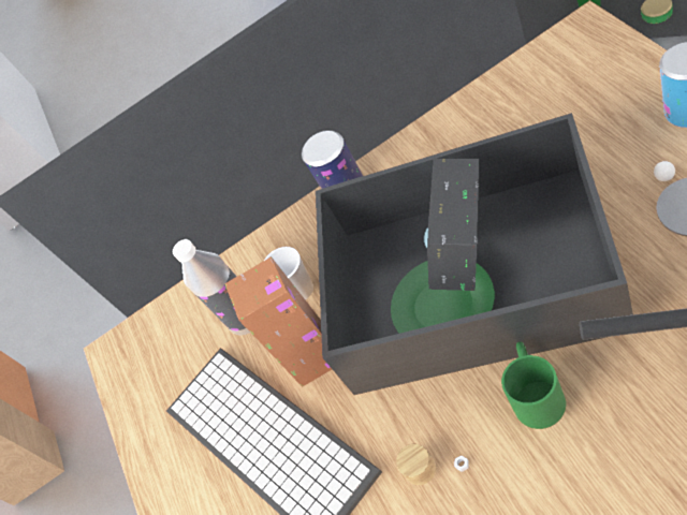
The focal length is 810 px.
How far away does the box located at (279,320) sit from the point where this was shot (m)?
1.09 metres
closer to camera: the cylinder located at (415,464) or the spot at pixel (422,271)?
the cylinder located at (415,464)
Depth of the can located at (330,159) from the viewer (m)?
1.31 metres
